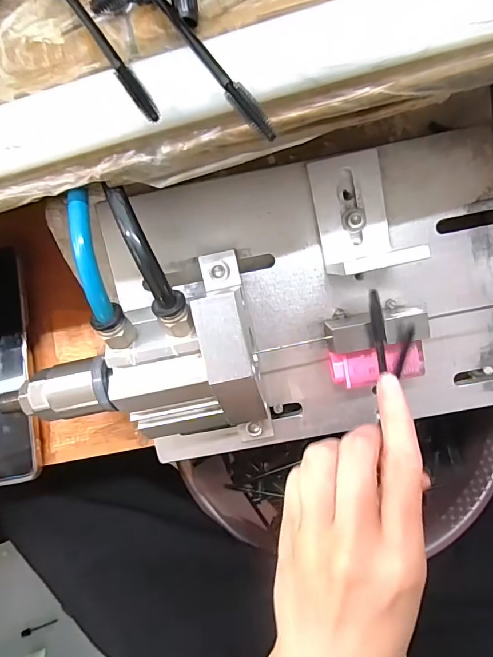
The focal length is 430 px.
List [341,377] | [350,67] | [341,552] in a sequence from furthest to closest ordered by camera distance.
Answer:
[341,377]
[341,552]
[350,67]

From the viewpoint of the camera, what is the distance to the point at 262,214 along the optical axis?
0.239 m

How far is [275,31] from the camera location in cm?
15.3

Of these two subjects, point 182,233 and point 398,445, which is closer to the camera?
point 398,445

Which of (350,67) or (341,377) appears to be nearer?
(350,67)

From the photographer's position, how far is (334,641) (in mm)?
169

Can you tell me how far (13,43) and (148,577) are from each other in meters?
0.359

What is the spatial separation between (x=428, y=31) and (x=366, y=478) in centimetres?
16.9

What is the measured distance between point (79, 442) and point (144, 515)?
107 mm

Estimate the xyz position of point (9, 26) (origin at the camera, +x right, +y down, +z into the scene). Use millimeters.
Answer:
(-96, -123, 184)

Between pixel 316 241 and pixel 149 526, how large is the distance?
27.5 cm

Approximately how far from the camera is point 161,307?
0.183 m

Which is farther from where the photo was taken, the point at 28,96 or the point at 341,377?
the point at 341,377

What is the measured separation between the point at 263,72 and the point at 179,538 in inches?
13.95

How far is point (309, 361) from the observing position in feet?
0.829

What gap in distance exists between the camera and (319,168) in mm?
229

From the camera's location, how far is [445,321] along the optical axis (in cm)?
24.5

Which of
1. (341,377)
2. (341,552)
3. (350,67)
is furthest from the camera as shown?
(341,377)

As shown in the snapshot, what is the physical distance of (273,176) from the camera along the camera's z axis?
235mm

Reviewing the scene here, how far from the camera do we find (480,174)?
0.764 ft

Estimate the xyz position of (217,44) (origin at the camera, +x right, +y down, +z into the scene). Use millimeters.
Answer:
(-10, -97, 153)

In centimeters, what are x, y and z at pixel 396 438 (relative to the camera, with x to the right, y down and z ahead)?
(6.9, 5.1, 19.1)
